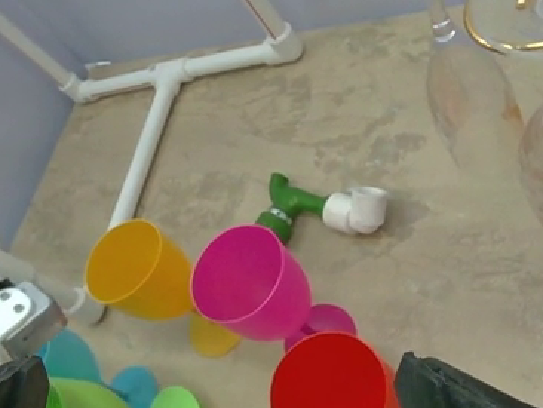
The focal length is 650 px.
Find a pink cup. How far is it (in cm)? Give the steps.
Location: (248, 285)
Edge pixels: (200, 257), (309, 307)
Apparent size = √((309 − 200)² + (307 − 257)²) = 120 px
Actual size ≈ 9.8 cm
Depth = focal length × actual size / apparent size = 650 × 9.8 / 120 = 53.1 cm
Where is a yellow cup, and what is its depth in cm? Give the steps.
Location: (156, 300)
Edge pixels: (127, 312), (161, 233)
Apparent size = √((161 − 127)² + (312 − 233)²) = 86 px
Actual size ≈ 8.0 cm
Depth = focal length × actual size / apparent size = 650 × 8.0 / 86 = 60.5 cm
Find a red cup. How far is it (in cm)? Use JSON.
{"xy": [336, 404], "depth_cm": 46.0}
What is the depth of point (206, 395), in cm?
66.6
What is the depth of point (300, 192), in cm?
69.1
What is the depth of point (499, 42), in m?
0.258
